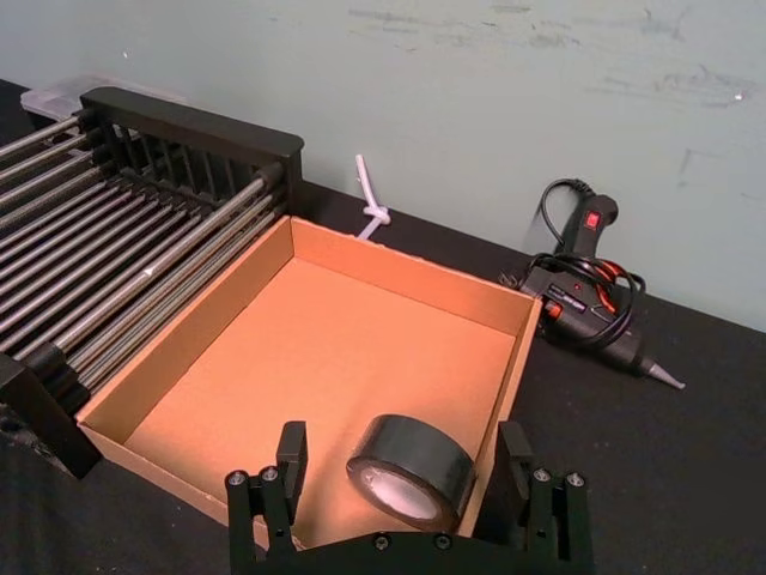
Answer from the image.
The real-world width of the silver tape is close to 5.4 cm.
